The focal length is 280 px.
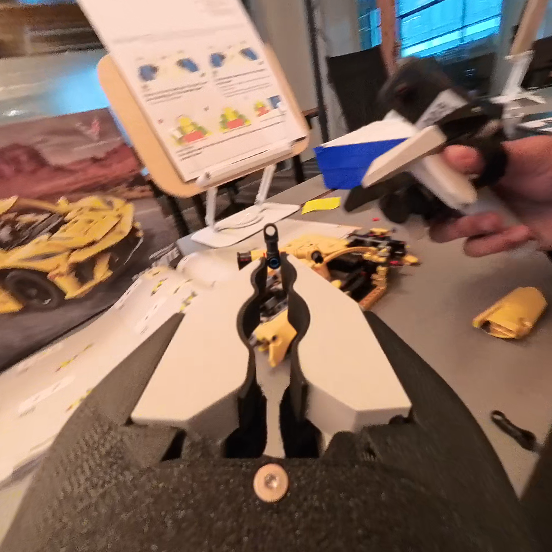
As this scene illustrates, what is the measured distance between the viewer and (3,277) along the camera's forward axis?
0.360m

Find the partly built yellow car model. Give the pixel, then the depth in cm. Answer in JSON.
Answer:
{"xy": [354, 261], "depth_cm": 31.2}

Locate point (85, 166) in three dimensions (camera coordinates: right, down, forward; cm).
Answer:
(-27.0, -15.5, 41.3)

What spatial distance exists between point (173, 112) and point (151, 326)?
36.0 centimetres

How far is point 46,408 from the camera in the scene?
28.6 cm

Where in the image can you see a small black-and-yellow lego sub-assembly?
[269,257]

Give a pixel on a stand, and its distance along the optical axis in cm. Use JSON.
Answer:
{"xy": [137, 127], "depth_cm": 45.6}

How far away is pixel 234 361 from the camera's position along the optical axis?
7.7cm

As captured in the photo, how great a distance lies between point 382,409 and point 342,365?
1.5 cm

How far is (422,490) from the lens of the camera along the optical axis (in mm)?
47

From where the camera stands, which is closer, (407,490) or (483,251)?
(407,490)

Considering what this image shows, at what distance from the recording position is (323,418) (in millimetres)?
69

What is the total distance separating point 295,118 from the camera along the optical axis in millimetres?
594

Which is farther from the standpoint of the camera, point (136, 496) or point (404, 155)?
point (404, 155)

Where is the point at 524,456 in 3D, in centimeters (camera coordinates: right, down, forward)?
(14.3, 10.4, 15.9)

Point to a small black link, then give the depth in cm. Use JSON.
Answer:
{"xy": [511, 430], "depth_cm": 16.6}

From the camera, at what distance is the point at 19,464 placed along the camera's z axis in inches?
9.01

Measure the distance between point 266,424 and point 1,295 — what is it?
37.8cm

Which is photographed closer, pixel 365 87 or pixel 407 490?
pixel 407 490

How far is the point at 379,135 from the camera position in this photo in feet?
2.033

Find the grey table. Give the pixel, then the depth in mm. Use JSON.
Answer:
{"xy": [453, 331], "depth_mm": 249}

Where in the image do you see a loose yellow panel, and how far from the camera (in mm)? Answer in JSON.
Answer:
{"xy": [510, 313], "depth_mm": 233}

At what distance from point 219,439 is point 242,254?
142 millimetres
